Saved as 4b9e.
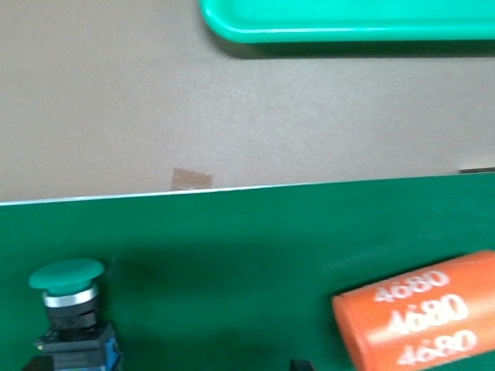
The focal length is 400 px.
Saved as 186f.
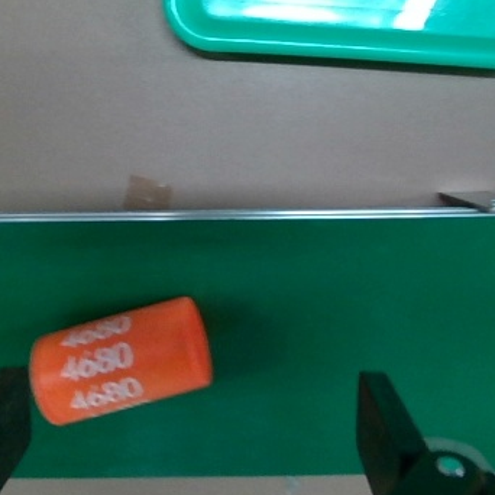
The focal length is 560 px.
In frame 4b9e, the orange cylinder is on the right.
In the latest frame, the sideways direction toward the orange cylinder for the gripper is left.
